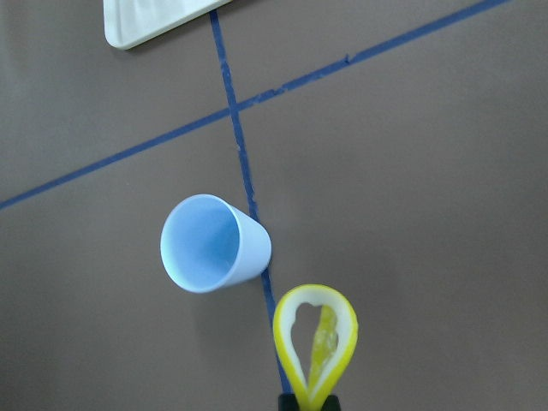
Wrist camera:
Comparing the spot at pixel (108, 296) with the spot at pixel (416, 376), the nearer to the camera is the spot at pixel (416, 376).
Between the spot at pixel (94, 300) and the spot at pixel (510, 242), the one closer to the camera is the spot at pixel (510, 242).
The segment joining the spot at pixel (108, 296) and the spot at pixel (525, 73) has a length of 0.463 m.
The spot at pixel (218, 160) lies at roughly 0.423 m from the camera.
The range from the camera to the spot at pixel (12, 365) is 0.482 m.
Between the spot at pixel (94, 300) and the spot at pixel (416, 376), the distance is 0.348 m.
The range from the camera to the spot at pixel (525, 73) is 0.325 m.
